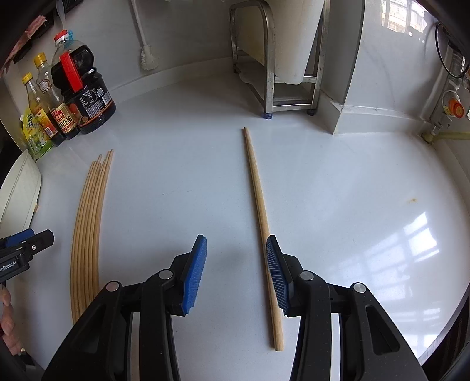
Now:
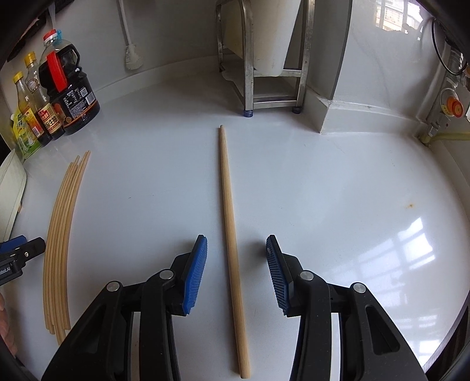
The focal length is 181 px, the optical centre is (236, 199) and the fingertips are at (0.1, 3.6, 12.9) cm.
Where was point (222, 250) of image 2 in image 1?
[256, 242]
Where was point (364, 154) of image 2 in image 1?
[372, 153]
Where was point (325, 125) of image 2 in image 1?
[337, 127]
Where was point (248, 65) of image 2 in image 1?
[269, 72]
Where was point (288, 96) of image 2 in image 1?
[303, 100]
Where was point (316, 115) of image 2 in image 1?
[329, 118]
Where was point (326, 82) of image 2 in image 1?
[338, 88]
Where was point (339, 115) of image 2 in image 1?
[350, 118]
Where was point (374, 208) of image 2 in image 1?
[381, 204]
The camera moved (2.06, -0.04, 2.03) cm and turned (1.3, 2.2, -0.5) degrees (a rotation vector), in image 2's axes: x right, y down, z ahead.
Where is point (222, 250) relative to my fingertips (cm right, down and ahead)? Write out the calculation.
Same point in image 1: (256, 242)
Lens distortion: small
Corrected for the turn = (256, 242) rotated by (-1.3, -2.2, 0.5) degrees = (249, 246)
Disparity in x = 249 - 222 = 27 px
Pixels from centre = 249 - 236 = 13 px
Depth = (focal length * move right - pixels from centre * move ahead) / disparity = (181 * 2.06 - 13 * 2.03) / 27 = (372.86 - 26.39) / 27 = 346.47 / 27 = 12.8 cm
Right of the camera ~ -1.0 cm
Down from the camera ~ 3.8 cm
From the fingertips = (right, down, depth) - fingertips = (-1.0, 3.8, 12.8) - (0.1, 3.6, 12.9) = (-1.1, 0.2, -0.1) cm
If I closed now, would that point be between the fingertips? yes
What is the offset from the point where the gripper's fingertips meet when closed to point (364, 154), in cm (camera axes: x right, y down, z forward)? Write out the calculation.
Same point in image 1: (372, 153)
Lens distortion: too large to triangulate
Depth ~ 17.8 cm
Right of the camera ~ 16.0 cm
Down from the camera ~ -5.6 cm
From the fingertips = (right, down, depth) - fingertips = (16.0, -5.6, 17.8) - (0.1, 3.6, 12.9) = (15.9, -9.2, 4.9) cm
If I closed now, would that point be between the fingertips? no
